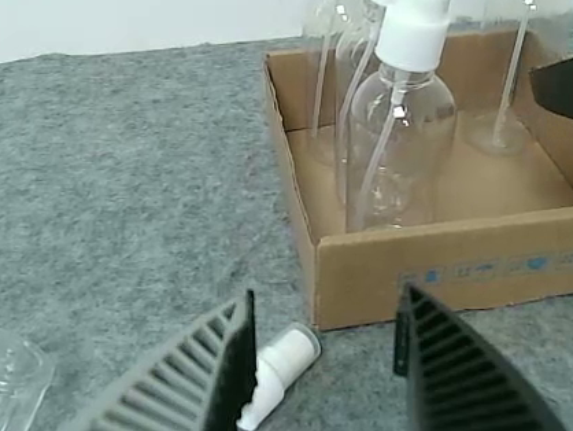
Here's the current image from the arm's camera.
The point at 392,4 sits 21 centimetres from the camera.
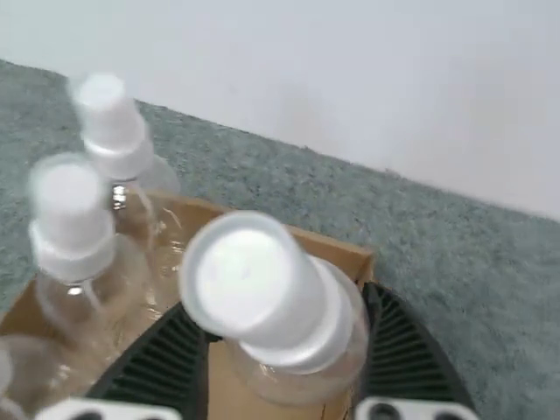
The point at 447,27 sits 24 centimetres from the camera.
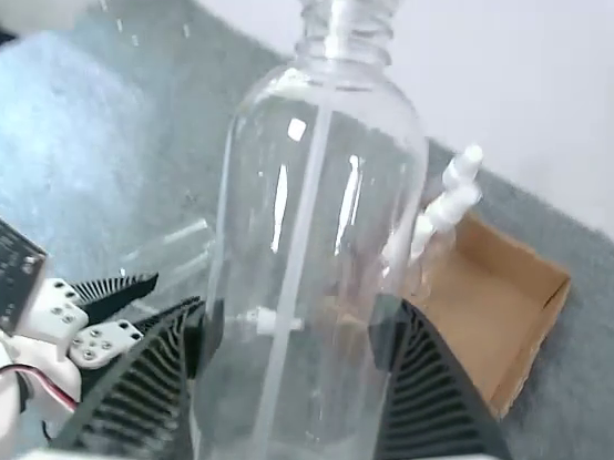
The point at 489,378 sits 41 centimetres from the camera.
